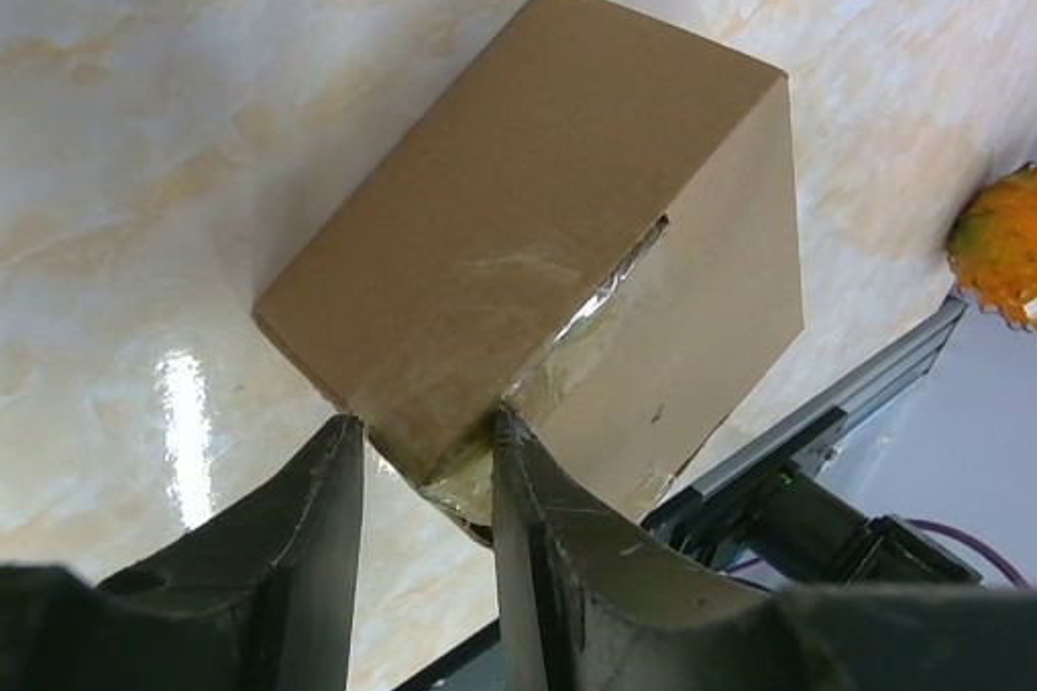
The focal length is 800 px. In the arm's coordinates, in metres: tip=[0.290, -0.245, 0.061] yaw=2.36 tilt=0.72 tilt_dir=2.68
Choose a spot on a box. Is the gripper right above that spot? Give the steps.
Box: pixel (567, 249)
Going straight down, the gripper lands at: (423, 433)
Error right in the picture ≈ 0.033 m
Error up in the picture ≈ 0.028 m
Picture right, in the arm's axes = (cos(yaw), sin(yaw)) = (cos(2.36), sin(2.36)) = (-0.710, 0.704)
Picture up, in the arm's axes = (-sin(yaw), cos(yaw)) = (-0.704, -0.710)
Move = error right * picture right + error up * picture up = 0.033 * (-0.710, 0.704) + 0.028 * (-0.704, -0.710) = (-0.043, 0.003) m
New position = tip + move = (0.290, -0.245) + (-0.043, 0.003) = (0.247, -0.242) m
Length of the move = sqrt((-0.043)^2 + 0.003^2) = 0.043 m
Lined up (within 0.02 m)? 0.043 >= 0.02, so no
